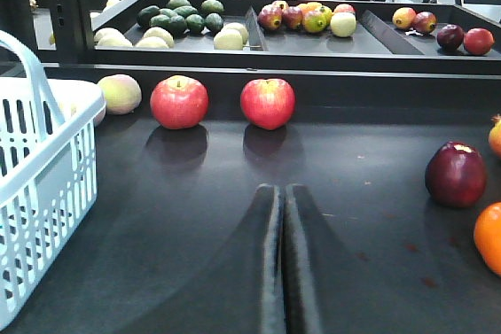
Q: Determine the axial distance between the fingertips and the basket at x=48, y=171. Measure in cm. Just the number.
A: 27.5
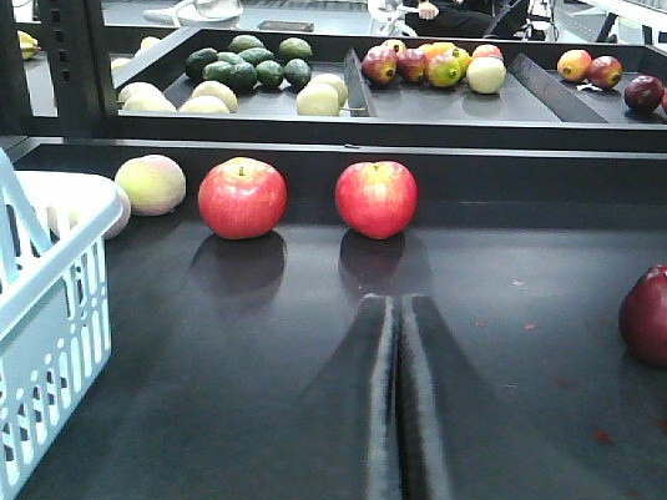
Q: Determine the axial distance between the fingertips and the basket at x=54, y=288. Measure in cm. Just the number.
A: 25.4
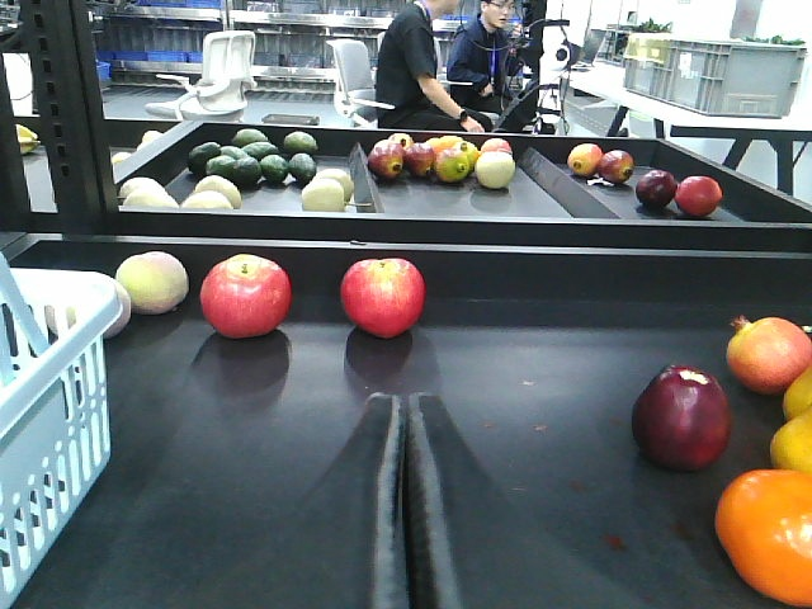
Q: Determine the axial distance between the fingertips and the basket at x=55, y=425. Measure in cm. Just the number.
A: 25.0
